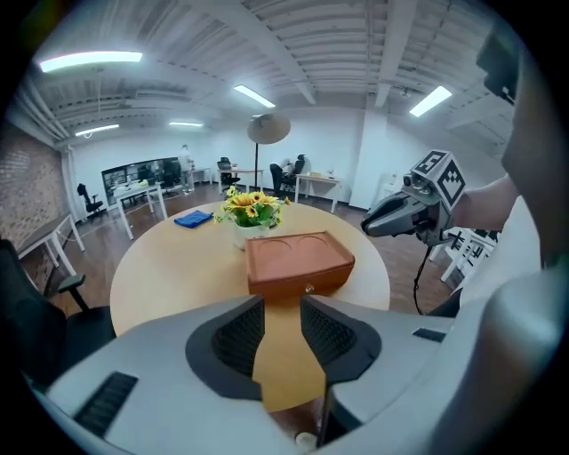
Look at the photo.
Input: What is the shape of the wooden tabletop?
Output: Round
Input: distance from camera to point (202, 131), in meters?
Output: 4.03
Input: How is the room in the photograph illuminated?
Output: The room is brightly lit by white ceiling lights.
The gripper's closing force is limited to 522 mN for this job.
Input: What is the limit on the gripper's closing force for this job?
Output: 522 mN
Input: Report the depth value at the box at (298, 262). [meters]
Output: 0.28
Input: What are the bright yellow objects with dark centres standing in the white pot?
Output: Sunflowers
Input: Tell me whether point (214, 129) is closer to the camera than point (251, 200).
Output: No
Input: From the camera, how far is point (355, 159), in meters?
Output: 2.83
